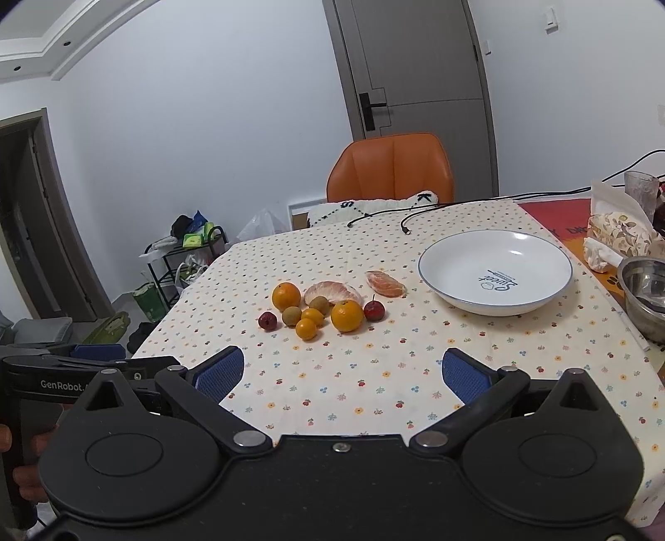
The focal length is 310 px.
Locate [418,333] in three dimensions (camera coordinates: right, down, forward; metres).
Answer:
(0.085, 0.065, 0.335)

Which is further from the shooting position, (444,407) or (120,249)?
(120,249)

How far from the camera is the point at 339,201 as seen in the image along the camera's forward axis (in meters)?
1.120

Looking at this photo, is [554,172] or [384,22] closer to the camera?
[554,172]

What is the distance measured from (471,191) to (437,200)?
1.053m

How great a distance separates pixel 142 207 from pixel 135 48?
1270mm

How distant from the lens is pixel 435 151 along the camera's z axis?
0.947 meters

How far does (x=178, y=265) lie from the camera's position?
209.9 centimetres

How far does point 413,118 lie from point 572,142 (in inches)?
38.94

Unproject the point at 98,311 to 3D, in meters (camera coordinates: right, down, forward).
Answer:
(-2.293, 0.335, 2.259)

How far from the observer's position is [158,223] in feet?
6.787

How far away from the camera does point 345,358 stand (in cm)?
32.7

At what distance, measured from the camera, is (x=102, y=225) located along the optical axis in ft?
6.900

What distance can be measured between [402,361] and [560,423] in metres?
0.257

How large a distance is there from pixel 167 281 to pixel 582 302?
8.074 ft

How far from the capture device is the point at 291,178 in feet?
6.156

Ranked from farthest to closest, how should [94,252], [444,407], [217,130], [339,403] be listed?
[94,252] > [217,130] > [339,403] > [444,407]

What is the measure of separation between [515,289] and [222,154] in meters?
1.948

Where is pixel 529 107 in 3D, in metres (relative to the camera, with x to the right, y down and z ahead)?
(0.880, -0.786, 1.112)

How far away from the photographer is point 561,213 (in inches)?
21.45

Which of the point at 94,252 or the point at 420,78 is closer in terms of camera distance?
the point at 420,78

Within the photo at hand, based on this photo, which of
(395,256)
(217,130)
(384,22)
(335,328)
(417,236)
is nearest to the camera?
(335,328)

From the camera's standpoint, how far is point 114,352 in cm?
22.8
